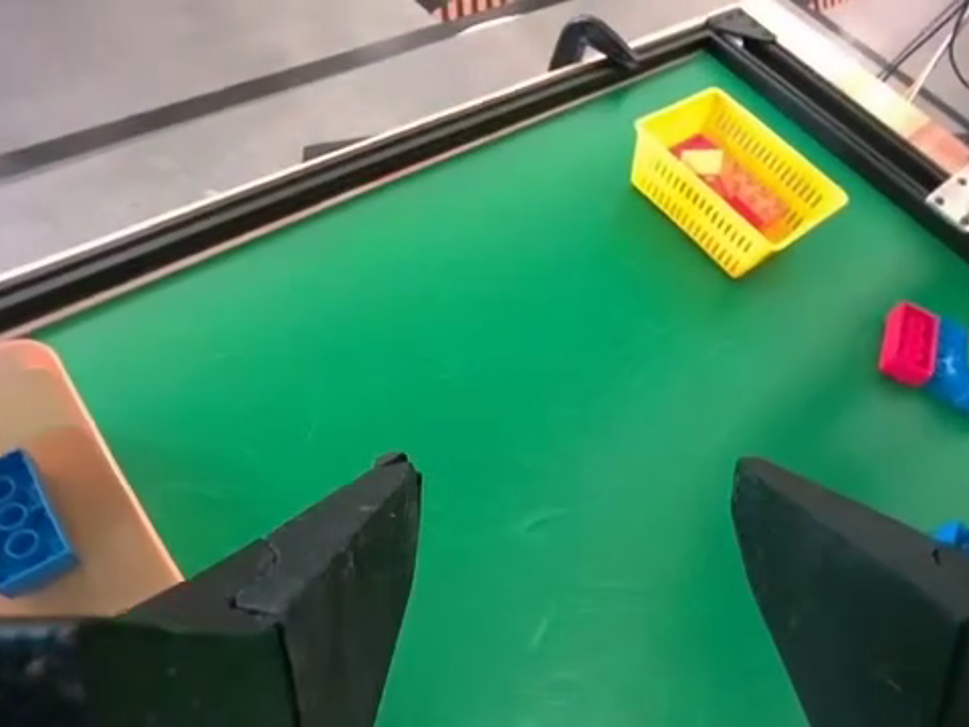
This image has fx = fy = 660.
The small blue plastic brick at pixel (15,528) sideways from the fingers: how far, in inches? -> left by 10.4in
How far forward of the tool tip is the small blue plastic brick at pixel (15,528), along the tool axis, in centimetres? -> 18.0cm
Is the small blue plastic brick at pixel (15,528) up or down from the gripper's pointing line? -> down
